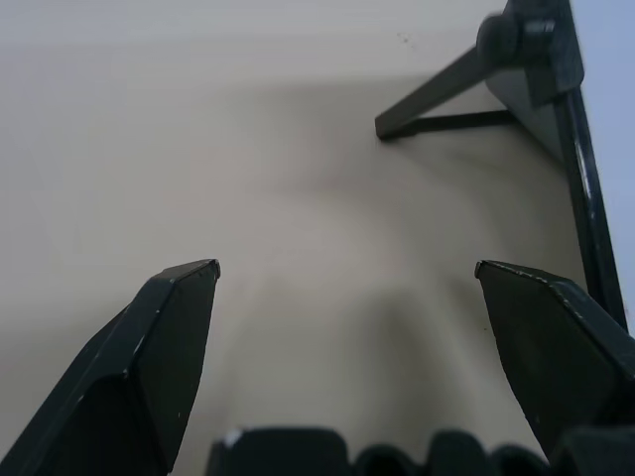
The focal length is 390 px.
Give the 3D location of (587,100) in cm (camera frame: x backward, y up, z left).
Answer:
(-9.5, 3.4, -6.7)

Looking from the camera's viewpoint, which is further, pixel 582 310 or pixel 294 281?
pixel 294 281

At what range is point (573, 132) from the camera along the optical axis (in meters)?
0.094

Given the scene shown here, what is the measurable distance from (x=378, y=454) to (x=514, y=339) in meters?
0.044

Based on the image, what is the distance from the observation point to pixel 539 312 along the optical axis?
0.075m

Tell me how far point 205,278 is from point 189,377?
23 mm

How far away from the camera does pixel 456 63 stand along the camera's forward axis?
0.111 metres

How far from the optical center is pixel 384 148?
158 millimetres

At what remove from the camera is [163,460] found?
2.67 inches

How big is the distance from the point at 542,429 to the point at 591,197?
0.056 meters

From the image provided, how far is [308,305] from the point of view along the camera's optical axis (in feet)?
0.379

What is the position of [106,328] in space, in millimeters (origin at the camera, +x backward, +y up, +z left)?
(-66, -15, 36)

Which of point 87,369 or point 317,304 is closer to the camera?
point 87,369

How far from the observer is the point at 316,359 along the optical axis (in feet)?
0.342

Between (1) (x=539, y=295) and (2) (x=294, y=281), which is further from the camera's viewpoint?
(2) (x=294, y=281)

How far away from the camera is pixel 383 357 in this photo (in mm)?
106

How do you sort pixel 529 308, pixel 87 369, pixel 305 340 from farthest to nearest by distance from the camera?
1. pixel 305 340
2. pixel 529 308
3. pixel 87 369

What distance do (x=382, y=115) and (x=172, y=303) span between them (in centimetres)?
12.0

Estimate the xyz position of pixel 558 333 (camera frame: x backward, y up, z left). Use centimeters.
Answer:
(-7.0, -1.7, -4.3)

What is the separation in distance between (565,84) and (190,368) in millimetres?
107

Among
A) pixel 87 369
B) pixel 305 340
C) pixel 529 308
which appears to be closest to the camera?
pixel 87 369

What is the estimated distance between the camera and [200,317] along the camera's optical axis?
8.8 cm
